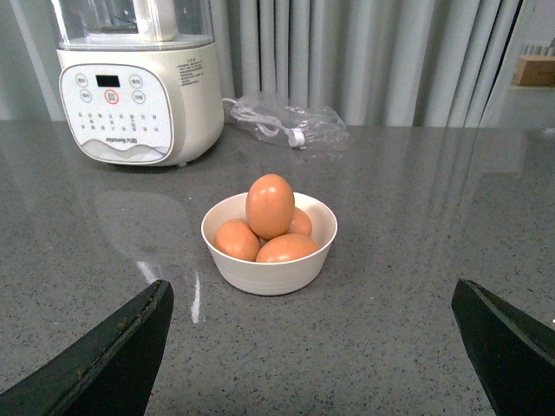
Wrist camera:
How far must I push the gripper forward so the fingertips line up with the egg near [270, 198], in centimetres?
~18 cm
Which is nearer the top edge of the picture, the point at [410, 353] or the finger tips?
the finger tips
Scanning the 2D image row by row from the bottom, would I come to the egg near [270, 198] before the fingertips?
no
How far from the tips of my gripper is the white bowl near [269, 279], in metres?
~0.18 m
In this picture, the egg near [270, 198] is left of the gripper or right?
left
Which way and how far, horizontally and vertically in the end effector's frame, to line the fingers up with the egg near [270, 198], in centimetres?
1 cm left / 6 cm down
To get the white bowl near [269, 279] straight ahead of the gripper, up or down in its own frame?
down
